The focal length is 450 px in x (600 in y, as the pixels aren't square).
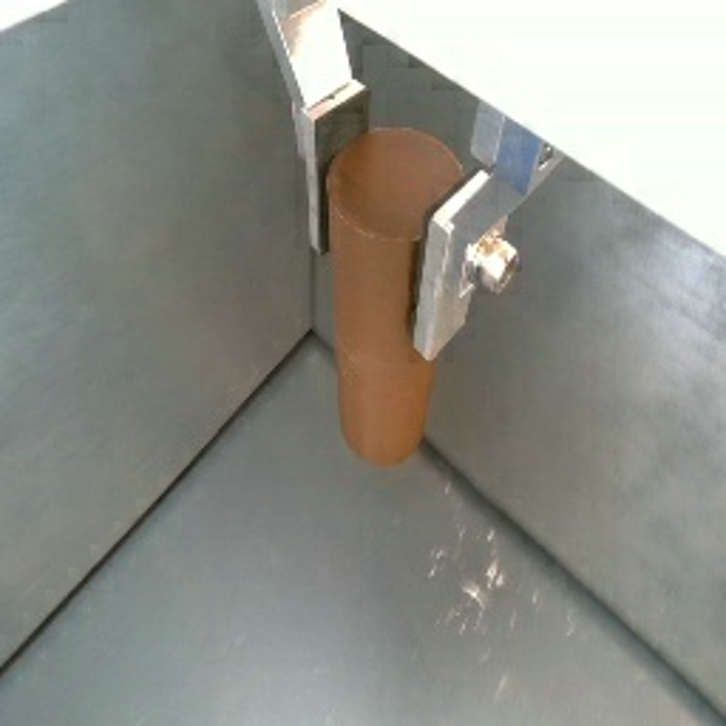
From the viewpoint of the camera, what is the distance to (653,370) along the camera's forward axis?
23.0cm

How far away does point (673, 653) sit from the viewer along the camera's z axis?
0.743 feet

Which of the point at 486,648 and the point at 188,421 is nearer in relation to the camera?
the point at 486,648

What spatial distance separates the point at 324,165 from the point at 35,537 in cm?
23.3

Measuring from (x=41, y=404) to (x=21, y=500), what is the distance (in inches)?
1.60

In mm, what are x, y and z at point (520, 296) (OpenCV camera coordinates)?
(99, -31, 265)

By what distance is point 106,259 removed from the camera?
26.2 centimetres

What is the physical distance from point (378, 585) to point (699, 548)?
16.7 centimetres

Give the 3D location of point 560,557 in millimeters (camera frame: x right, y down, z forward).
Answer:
(118, 82, 253)

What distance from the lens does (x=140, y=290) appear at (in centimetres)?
27.3

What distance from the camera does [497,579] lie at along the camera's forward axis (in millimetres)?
261

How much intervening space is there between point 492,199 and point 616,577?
0.205 meters

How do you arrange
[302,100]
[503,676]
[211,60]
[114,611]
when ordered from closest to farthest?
[302,100]
[503,676]
[114,611]
[211,60]

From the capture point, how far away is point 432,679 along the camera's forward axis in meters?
0.238

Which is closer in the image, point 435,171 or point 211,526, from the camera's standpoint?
point 435,171

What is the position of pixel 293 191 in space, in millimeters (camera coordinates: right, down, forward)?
(-45, -97, 327)

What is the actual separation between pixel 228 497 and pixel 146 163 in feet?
0.542

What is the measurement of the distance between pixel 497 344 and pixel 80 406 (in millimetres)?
250

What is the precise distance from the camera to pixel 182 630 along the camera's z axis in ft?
0.829

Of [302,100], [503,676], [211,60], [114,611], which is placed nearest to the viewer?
[302,100]

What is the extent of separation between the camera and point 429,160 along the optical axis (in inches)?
5.66

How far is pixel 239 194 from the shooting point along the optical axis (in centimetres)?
30.4

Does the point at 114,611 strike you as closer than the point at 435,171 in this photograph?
No
